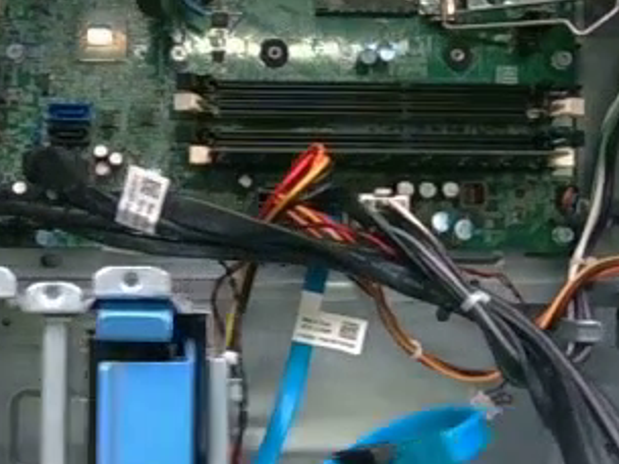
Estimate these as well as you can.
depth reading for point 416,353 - 327 mm
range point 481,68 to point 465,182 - 50 mm
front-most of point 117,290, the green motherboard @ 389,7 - point 117,290
